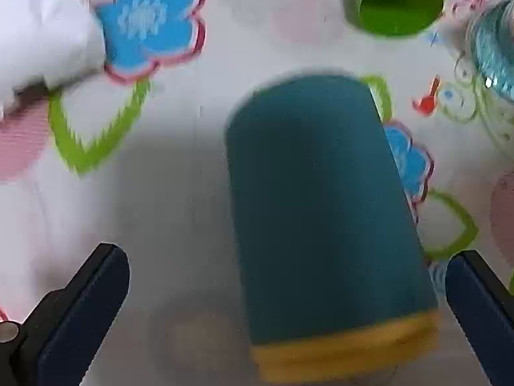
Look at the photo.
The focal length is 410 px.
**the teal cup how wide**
0.063 metres

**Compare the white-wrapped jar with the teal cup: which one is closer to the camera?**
The teal cup

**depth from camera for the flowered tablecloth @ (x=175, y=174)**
0.186 metres

